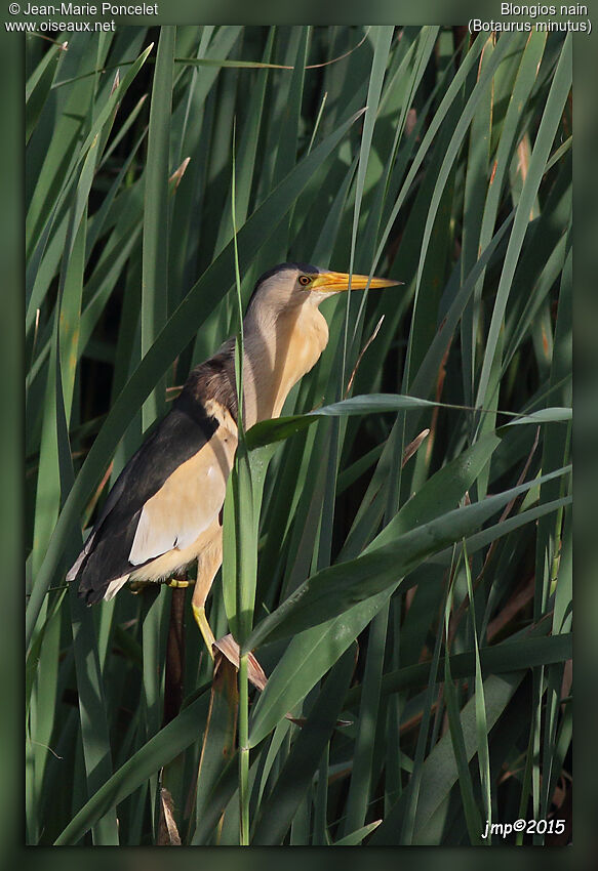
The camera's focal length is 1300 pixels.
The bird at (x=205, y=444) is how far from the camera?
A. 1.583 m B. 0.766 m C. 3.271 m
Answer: B.
